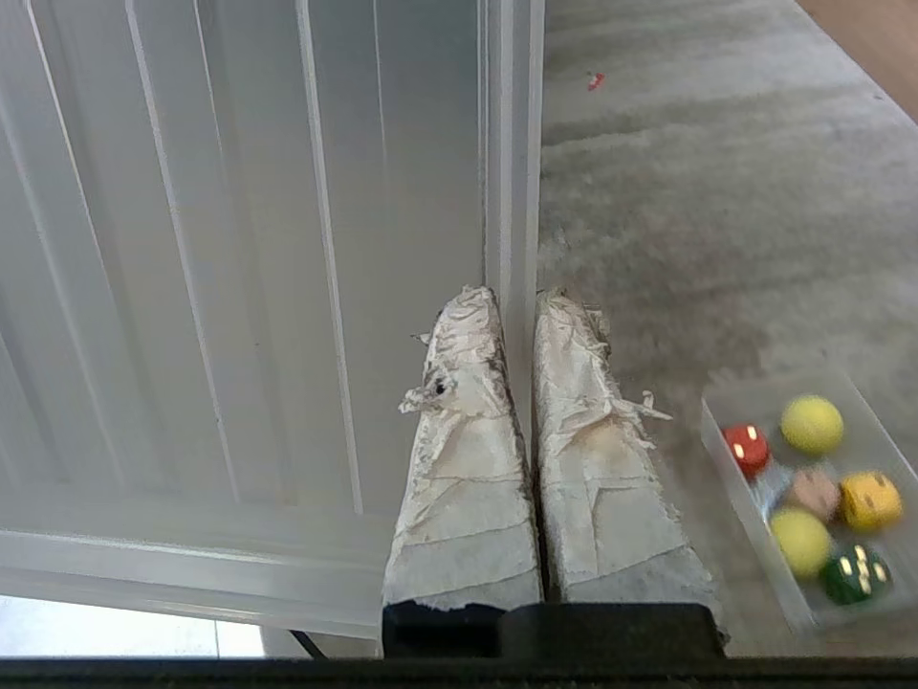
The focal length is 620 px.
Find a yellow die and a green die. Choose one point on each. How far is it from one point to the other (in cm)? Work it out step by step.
Yellow die: pixel (873, 510), depth ≈ 65.6 cm
Green die: pixel (856, 575), depth ≈ 62.0 cm
Difference in the image plane ≈ 7.0 cm
Depth difference = 65.6 − 62.0 = 3.6 cm
Total distance = √(difference in the image plane² + depth difference²) = √(7.0² + 3.6²) = 7.9 cm
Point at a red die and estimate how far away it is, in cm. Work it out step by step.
Location: (746, 438)
Edges: (739, 425), (759, 470)
Apparent size = √((759 − 739)² + (470 − 425)²) = 49 px
Real size ≈ 5.4 cm
Distance from the camera = focal length × real size / apparent size = 620 × 5.4 / 49 = 68.3 cm
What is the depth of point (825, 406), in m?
0.72
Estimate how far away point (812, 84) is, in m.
1.20
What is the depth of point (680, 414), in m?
0.80
